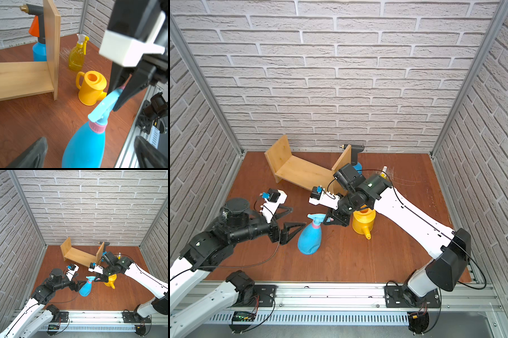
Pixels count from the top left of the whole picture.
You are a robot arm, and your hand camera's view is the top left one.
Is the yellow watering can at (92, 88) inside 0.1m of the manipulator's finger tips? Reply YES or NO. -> NO
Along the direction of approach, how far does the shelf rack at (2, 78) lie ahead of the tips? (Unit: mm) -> 221mm
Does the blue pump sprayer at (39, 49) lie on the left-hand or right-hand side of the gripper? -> Left
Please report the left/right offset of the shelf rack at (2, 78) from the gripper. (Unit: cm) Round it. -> 29cm to the left
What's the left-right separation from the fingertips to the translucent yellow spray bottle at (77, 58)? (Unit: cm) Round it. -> 7cm to the left
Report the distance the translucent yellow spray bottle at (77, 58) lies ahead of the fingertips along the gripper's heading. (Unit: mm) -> 436mm
